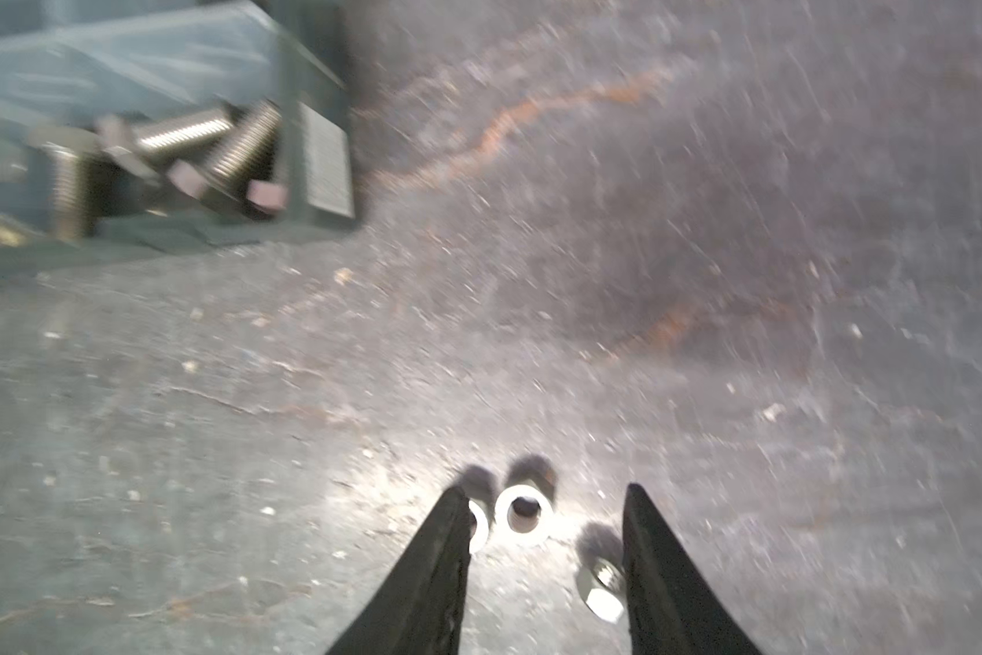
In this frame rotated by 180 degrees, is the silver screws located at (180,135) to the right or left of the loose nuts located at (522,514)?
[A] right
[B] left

[A]

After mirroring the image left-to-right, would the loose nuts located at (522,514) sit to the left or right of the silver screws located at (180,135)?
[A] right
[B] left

[B]

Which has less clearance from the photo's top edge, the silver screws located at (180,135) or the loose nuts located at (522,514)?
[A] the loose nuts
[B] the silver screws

[B]

